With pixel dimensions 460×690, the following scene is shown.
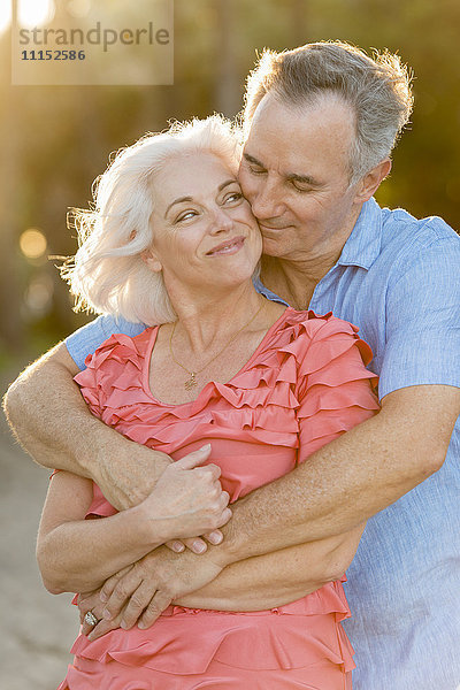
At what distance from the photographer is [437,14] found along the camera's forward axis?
13.0 meters

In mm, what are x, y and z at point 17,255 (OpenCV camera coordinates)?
(-3746, -1573, 16844)

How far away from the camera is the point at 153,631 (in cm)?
223

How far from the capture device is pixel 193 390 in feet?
8.05

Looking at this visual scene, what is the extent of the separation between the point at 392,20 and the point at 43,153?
7.44 meters

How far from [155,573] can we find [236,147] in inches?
47.3

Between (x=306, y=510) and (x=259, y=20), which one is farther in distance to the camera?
(x=259, y=20)

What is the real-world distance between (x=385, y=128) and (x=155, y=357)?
36.9 inches

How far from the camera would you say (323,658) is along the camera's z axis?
2.19 meters

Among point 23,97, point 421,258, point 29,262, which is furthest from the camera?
point 29,262

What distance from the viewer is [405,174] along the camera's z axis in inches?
584

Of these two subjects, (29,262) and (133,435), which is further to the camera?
(29,262)

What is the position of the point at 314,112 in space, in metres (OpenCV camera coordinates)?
(0.23, -0.64, 2.61)

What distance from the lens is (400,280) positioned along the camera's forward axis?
2.51m

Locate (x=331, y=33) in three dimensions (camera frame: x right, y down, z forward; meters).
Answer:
(1.37, -4.19, 12.85)

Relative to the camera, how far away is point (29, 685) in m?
5.00

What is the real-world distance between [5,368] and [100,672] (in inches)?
508

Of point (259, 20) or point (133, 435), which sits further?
point (259, 20)

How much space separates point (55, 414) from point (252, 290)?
2.07 feet

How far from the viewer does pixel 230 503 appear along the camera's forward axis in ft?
7.41

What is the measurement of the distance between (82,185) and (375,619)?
603 inches

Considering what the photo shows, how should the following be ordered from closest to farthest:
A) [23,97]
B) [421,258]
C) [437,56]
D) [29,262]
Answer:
[421,258], [437,56], [23,97], [29,262]

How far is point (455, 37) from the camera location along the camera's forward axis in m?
13.1
